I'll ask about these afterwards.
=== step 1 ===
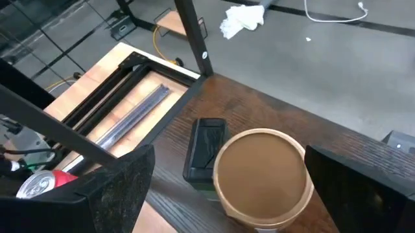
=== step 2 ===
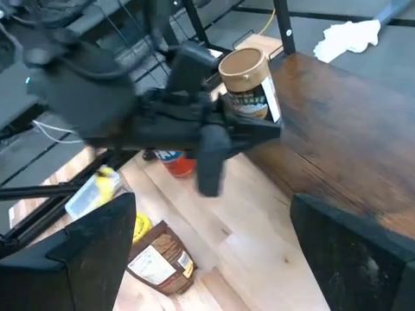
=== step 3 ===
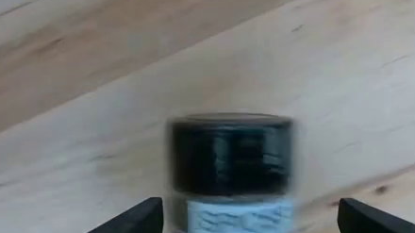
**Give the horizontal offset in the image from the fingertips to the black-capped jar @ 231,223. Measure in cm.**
0.8 left

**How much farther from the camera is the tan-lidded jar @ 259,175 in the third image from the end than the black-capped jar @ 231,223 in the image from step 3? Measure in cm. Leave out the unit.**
3.6

